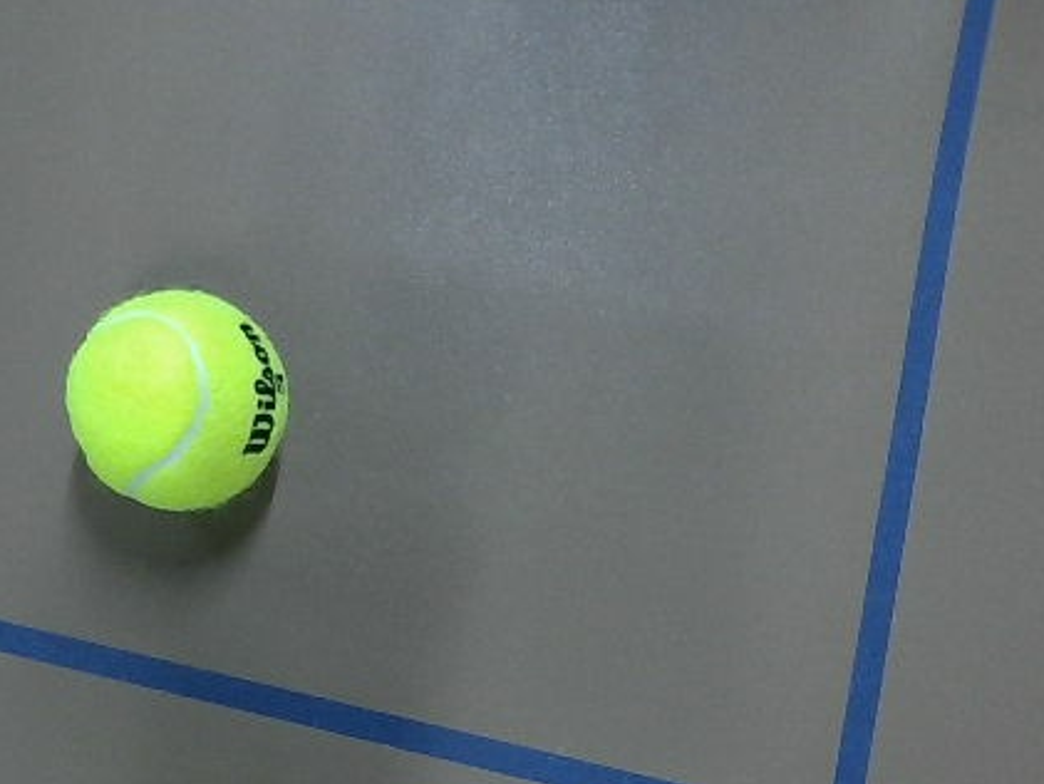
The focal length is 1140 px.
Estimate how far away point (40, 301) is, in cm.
40.5
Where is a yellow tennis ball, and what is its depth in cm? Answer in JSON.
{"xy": [177, 390], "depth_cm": 33.3}
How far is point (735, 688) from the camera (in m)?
0.377
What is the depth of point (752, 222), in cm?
40.5
